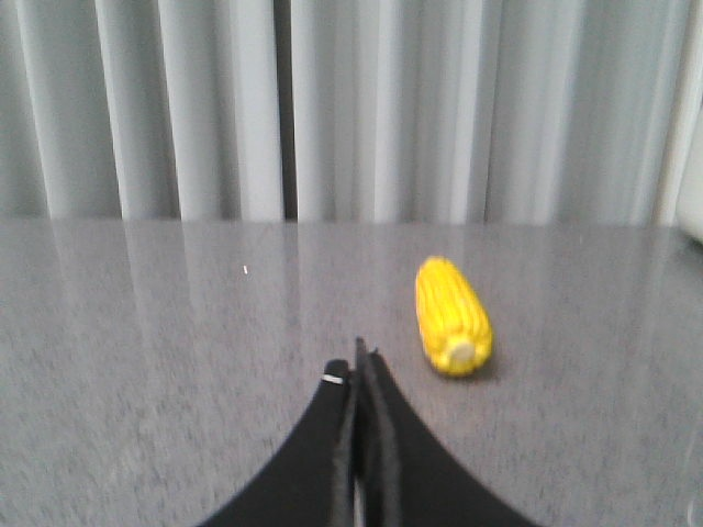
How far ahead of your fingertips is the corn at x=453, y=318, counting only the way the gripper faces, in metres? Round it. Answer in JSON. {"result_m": 0.24}
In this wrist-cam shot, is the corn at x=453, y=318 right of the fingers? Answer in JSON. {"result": true}
